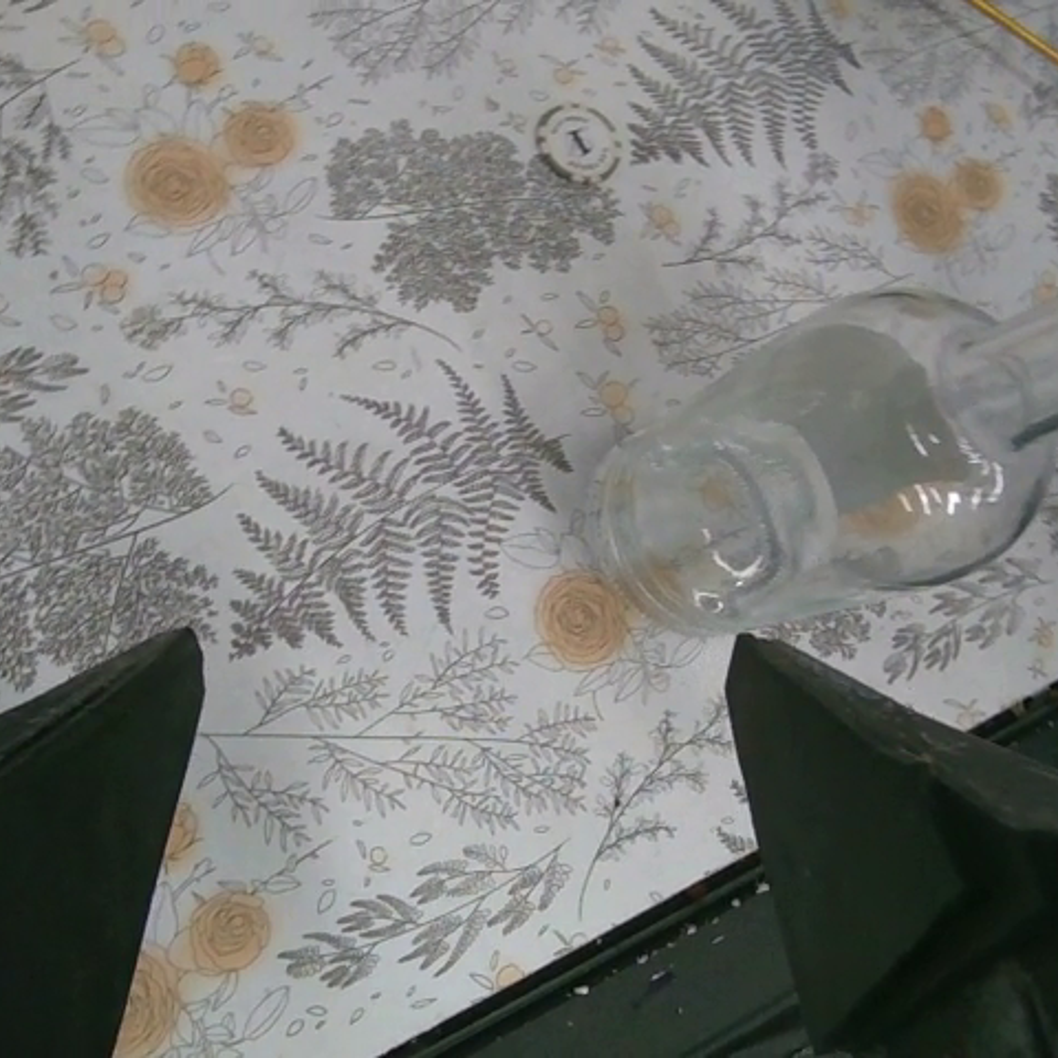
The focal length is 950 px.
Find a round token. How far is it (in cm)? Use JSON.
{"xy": [580, 148], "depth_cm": 42.7}
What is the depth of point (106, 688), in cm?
11.2
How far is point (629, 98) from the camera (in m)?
0.445
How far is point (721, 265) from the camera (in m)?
0.439
